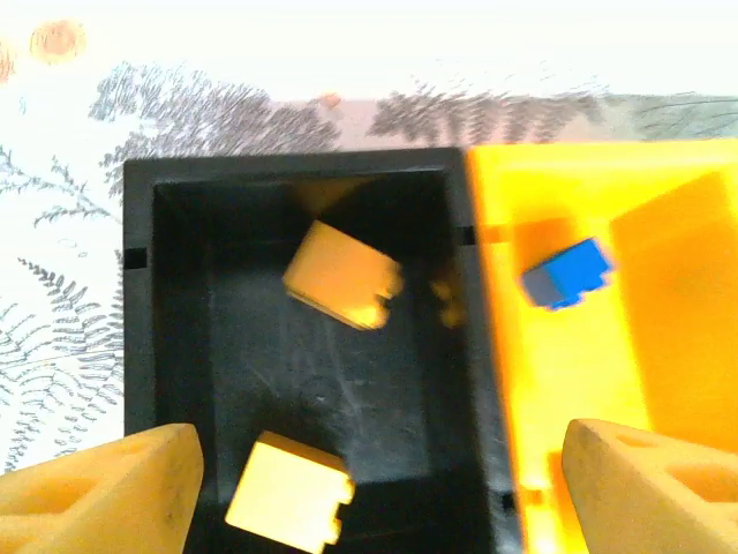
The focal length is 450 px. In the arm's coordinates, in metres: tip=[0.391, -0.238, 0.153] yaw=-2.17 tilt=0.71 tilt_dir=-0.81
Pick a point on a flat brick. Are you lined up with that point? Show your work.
Flat brick: pixel (288, 509)
Going straight down, the gripper lands at: (335, 413)
Offset right in the image ~ -0.021 m
Offset up in the image ~ -0.035 m
Image right, in the arm's axes = (cos(yaw), sin(yaw)) = (cos(-2.17), sin(-2.17)) = (-0.564, -0.826)
Image up, in the arm's axes = (-sin(yaw), cos(yaw)) = (0.826, -0.564)
Move = offset right * image right + offset up * image up = -0.021 * (-0.564, -0.826) + (-0.035) * (0.826, -0.564) = (-0.017, 0.037) m
New position = tip + move = (0.391, -0.238) + (-0.017, 0.037) = (0.374, -0.201) m
Distance to move = sqrt((-0.017)**2 + 0.037**2) = 0.041 m
Lined up (within 0.02 m)? 0.041 >= 0.02, so no
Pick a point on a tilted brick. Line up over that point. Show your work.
Tilted brick: pixel (344, 275)
Going straight down, the gripper lands at: (335, 413)
Offset right in the image ~ 0.001 m
Offset up in the image ~ 0.059 m
Image right, in the arm's axes = (cos(yaw), sin(yaw)) = (cos(-2.17), sin(-2.17)) = (-0.564, -0.826)
Image up, in the arm's axes = (-sin(yaw), cos(yaw)) = (0.826, -0.564)
Move = offset right * image right + offset up * image up = 0.001 * (-0.564, -0.826) + 0.059 * (0.826, -0.564) = (0.048, -0.034) m
New position = tip + move = (0.391, -0.238) + (0.048, -0.034) = (0.439, -0.272) m
Distance to move = sqrt(0.048**2 + (-0.034)**2) = 0.059 m
Lined up already (within 0.02 m)? 0.059 >= 0.02, so no
